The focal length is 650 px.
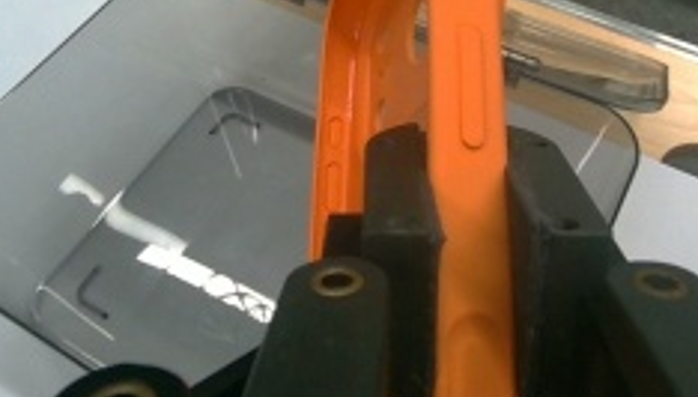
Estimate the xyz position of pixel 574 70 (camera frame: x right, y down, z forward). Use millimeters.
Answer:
(100, -57, 276)

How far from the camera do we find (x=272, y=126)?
36.6cm

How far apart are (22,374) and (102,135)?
114 millimetres

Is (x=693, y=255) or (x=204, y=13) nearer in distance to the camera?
(x=693, y=255)

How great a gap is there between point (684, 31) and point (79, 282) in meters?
1.264

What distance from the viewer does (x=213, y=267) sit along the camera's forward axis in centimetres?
32.7

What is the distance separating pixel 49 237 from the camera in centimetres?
32.3

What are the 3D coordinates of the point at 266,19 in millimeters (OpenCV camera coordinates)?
(-51, -113, 407)

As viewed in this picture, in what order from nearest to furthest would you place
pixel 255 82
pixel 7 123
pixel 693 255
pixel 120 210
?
pixel 7 123 → pixel 693 255 → pixel 120 210 → pixel 255 82

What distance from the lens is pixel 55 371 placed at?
31.0cm

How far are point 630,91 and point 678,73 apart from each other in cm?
16.4

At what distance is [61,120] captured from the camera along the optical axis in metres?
0.294

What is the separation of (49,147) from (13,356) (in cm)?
10.0

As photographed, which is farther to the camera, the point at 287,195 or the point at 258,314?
the point at 287,195

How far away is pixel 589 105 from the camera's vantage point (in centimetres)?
24.7

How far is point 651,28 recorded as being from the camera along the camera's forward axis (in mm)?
1240

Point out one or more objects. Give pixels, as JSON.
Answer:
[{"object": "orange phone case", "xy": [431, 34]}, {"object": "clear grey plastic box", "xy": [216, 195]}]

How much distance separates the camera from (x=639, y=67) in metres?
0.364
